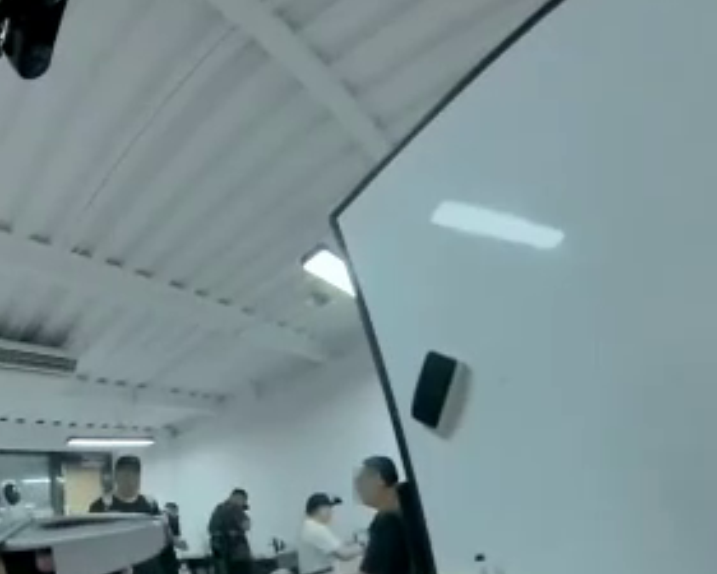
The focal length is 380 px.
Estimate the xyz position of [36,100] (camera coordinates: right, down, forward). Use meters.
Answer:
(-1.298, -0.936, 1.368)

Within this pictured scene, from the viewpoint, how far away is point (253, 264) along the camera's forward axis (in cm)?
284.9

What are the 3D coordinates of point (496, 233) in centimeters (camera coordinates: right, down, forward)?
(20.2, -8.4, 59.9)

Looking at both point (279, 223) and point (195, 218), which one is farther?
point (279, 223)

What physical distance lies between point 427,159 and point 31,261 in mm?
2260

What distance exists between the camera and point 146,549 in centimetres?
17.0

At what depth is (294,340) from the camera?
3817 millimetres

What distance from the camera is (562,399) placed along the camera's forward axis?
1.546 feet

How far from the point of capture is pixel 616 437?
412 mm

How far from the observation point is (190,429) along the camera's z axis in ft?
15.904

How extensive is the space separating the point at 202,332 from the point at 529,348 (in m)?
3.315

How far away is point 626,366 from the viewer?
43.0cm

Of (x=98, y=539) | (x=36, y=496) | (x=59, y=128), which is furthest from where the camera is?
(x=36, y=496)

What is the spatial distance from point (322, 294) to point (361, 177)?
827 millimetres

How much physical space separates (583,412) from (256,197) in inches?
86.72

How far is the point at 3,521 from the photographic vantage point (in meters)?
0.144

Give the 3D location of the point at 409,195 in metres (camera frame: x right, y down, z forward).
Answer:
(0.092, -0.165, 0.737)

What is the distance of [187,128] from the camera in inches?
71.89

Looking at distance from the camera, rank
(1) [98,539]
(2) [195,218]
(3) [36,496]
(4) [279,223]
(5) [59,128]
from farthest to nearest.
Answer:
(3) [36,496]
(4) [279,223]
(2) [195,218]
(5) [59,128]
(1) [98,539]

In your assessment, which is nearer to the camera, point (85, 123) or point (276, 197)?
point (85, 123)

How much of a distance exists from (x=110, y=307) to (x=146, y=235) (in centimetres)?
83.3

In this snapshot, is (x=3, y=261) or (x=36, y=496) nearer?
(x=3, y=261)

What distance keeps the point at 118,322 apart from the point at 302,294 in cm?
158.5
